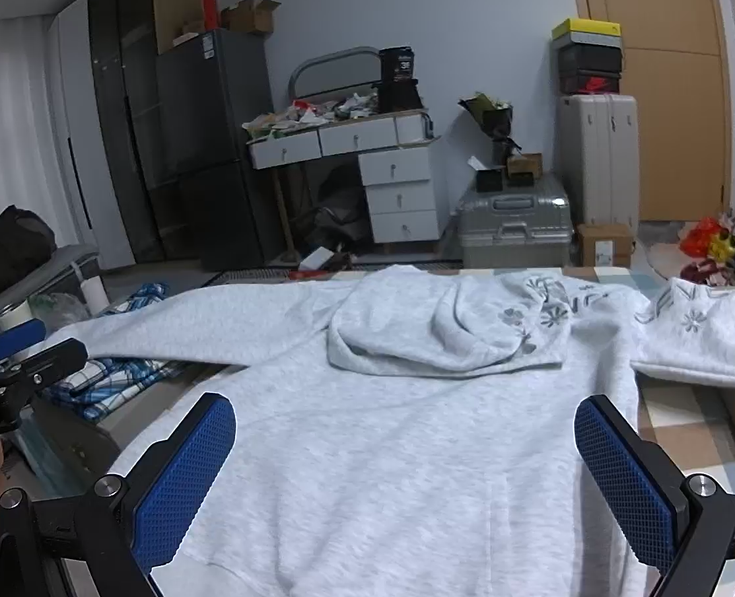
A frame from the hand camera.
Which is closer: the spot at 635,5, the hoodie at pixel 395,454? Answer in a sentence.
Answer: It's the hoodie at pixel 395,454.
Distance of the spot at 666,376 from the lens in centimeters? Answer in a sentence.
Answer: That's 33 cm.
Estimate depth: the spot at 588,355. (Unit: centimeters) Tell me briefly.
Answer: Maybe 41 cm.
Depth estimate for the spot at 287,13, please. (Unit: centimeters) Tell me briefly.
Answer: 206 cm from the camera.
